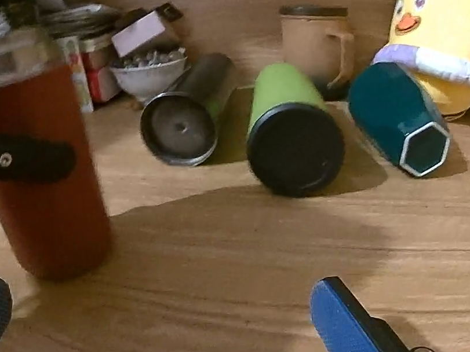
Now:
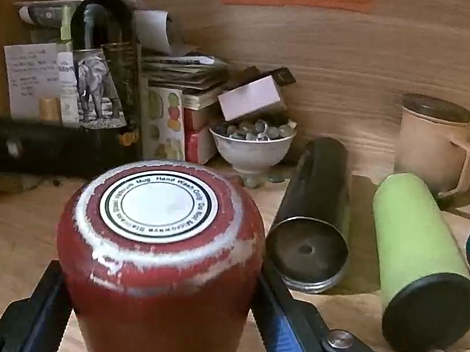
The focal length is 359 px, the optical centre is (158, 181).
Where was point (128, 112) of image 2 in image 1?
hidden
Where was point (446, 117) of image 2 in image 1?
[320, 13]
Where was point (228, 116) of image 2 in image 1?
[122, 52]
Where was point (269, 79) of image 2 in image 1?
[153, 14]
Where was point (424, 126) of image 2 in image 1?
[301, 26]
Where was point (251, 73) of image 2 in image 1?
[139, 13]
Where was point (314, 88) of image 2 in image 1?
[202, 19]
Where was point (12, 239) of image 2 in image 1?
out of view
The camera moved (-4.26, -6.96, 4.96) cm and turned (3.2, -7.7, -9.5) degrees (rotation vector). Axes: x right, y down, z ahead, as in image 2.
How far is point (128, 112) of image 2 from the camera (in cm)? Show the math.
Match in image 1: hidden, so can't triangulate
Depth ≈ 38.5 cm
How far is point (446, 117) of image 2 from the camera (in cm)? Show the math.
Match in image 1: (320, 13)
Lens distortion: too large to triangulate
Depth ≈ 27.9 cm
